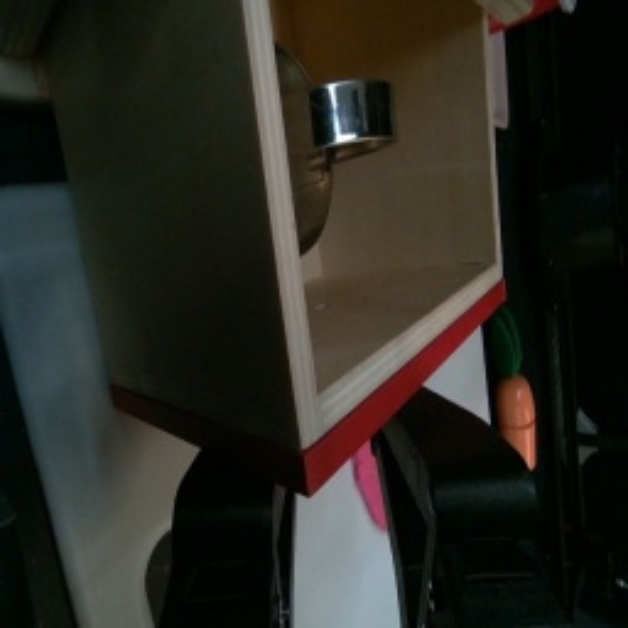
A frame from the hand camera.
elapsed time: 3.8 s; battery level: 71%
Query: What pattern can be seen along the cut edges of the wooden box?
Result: The edges show thin parallel stripes, like layers of plywood.
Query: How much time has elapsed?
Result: 3.8 seconds have elapsed.
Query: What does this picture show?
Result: It shows a light wooden box with a red end and a shiny metal knob-like part inside it, held above a pale surface by black gripper fingers.
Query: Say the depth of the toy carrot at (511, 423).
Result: 0.348 metres
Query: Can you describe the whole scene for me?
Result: An open-sided wooden box with a red panel fills much of the view, and your black gripper fingers are at its lower end. A shiny metal piece shows inside the box, and an orange toy carrot with a green top lies to the right. The lighting is dim, with a pale surface on the left and below and dark areas on the right.
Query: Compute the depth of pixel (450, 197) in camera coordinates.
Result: 0.120 metres
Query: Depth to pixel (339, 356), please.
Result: 0.070 metres
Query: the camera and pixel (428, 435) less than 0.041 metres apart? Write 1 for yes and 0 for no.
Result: 0
